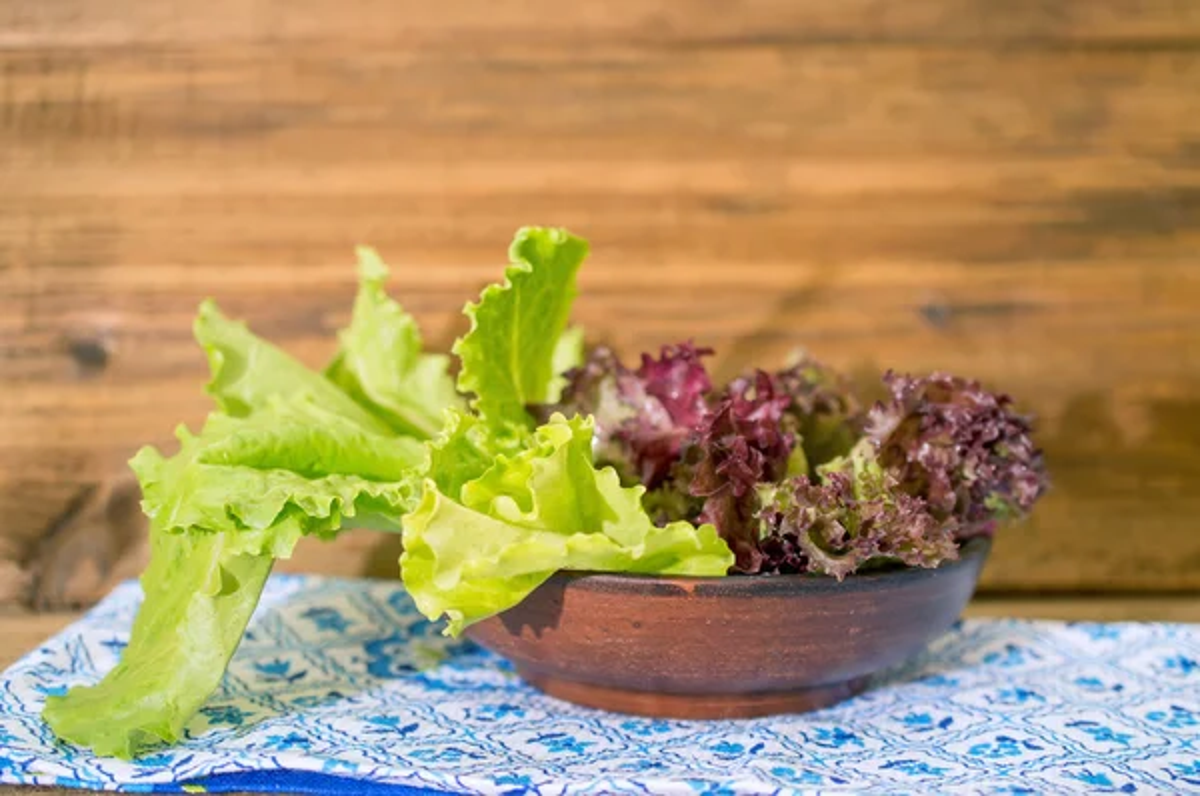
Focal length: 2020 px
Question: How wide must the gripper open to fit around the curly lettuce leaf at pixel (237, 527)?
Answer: 4.0 inches.

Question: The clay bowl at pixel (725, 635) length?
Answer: 7.3 inches.

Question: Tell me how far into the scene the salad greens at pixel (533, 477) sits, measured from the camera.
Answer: 28.8 inches.

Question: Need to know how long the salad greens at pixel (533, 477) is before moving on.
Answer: 13.3 inches.

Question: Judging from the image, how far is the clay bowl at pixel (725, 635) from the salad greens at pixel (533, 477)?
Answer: 3.8 inches.

